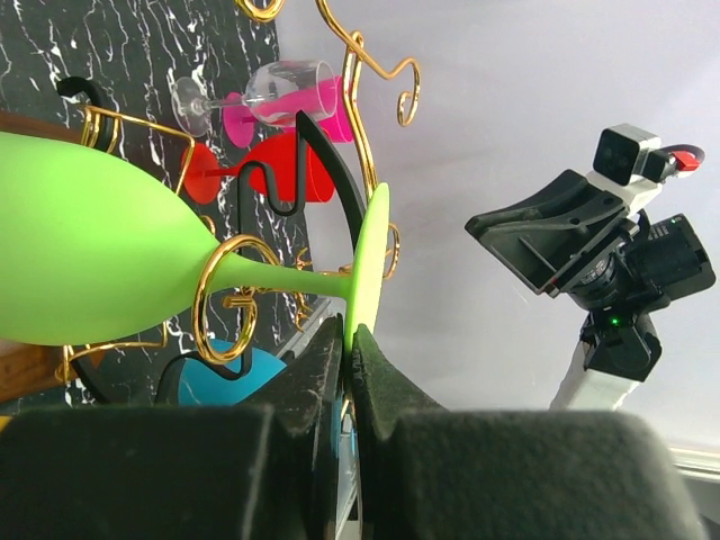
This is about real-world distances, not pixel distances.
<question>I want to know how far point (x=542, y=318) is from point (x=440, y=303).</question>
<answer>7.4 in</answer>
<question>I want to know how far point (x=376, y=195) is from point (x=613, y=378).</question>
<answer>17.2 in</answer>
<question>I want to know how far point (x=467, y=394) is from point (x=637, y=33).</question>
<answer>26.9 in</answer>
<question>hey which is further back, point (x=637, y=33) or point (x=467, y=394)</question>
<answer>point (x=467, y=394)</answer>
